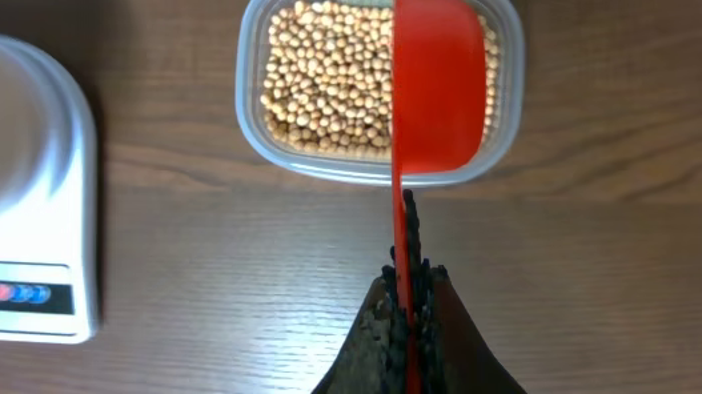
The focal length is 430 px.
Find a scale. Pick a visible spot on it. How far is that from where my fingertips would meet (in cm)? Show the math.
Where the fingertips would meet: at (397, 310), depth ≈ 9.5 cm
Scale: at (36, 163), depth ≈ 28.4 cm
Forward = object depth - fingertip depth = 28.4 - 9.5 = 18.9 cm
Right of the fingertips ≈ -23.9 cm
Down from the fingertips ≈ -2.8 cm
Distance = √(forward² + right² + down²) = √(18.9² + (-23.9)² + (-2.8)²) = 30.6 cm
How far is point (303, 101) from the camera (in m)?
0.26
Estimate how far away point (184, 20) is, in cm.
31.9
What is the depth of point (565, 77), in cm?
30.5
